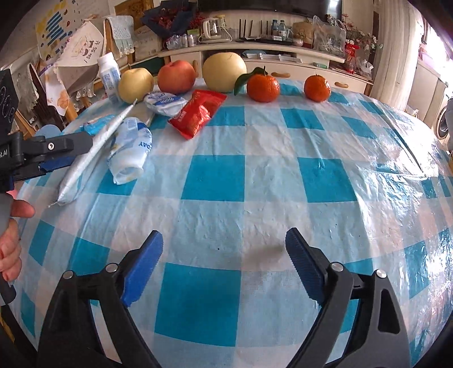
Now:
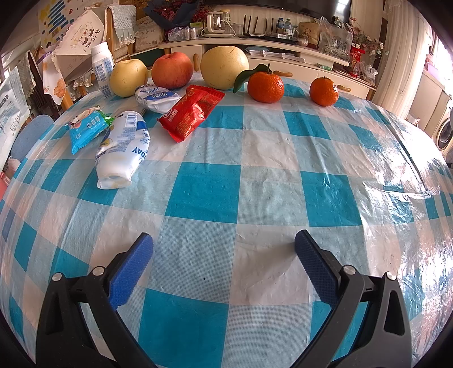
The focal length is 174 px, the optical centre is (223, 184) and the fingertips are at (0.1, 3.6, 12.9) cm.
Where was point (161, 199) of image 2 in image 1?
[177, 185]
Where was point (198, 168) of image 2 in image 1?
[208, 159]
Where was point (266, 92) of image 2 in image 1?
[264, 92]
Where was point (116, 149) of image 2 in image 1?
[124, 147]
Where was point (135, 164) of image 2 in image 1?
[143, 155]
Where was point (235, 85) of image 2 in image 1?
[236, 87]
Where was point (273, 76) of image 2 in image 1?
[269, 77]
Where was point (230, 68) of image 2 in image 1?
[230, 72]
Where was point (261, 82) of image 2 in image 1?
[258, 83]
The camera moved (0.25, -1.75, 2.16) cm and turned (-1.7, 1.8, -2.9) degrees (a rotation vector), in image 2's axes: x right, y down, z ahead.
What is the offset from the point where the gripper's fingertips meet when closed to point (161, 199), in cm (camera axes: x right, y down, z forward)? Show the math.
In image 1: (177, 185)
Lens distortion: small
With the camera's turn undone = (177, 185) rotated by (1.7, -1.8, 2.9) degrees = (171, 177)
Parallax in y = 177 - 199 = -22 px
Pixels from centre = 177 - 184 = -7 px
Depth = (focal length * move down - pixels from centre * move ahead) / parallax = (174 * (-1.75) - (-7) * 2.16) / (-22) = (-304.5 - (-15.12)) / (-22) = -289.38 / (-22) = 13.2 cm
Right of the camera ≈ -4.9 cm
Down from the camera ≈ 1.1 cm
From the fingertips = (right, down, depth) - fingertips = (-4.9, 1.1, 13.2) - (0.1, 3.6, 12.9) = (-5.0, -2.5, 0.3) cm
Is that point where the fingertips would close? no
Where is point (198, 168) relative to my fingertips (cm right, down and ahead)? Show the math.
In image 1: (208, 159)
Lens distortion: small
With the camera's turn undone = (208, 159) rotated by (1.7, -1.8, 2.9) degrees = (204, 153)
Parallax in y = 153 - 168 = -15 px
Pixels from centre = 153 - 184 = -31 px
Depth = (focal length * move down - pixels from centre * move ahead) / parallax = (174 * (-1.75) - (-31) * 2.16) / (-15) = (-304.5 - (-66.96)) / (-15) = -237.54 / (-15) = 15.8 cm
Right of the camera ≈ -2.3 cm
Down from the camera ≈ -1.6 cm
From the fingertips = (right, down, depth) - fingertips = (-2.3, -1.6, 15.8) - (0.1, 3.6, 12.9) = (-2.4, -5.2, 2.9) cm
Is that point where the fingertips would close? no
